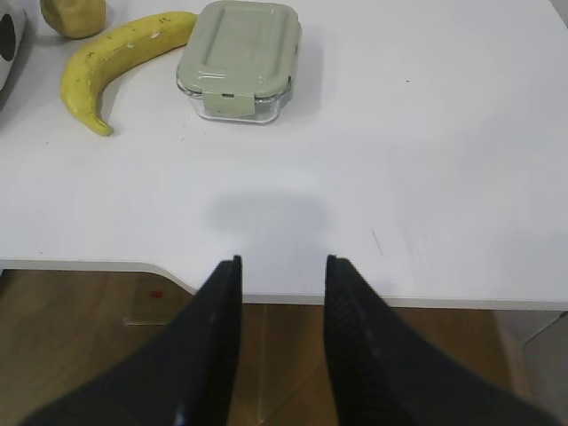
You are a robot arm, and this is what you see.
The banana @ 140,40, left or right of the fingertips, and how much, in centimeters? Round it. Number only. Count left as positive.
+14
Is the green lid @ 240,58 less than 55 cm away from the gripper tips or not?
yes
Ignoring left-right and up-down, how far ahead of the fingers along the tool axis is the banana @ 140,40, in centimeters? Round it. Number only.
39
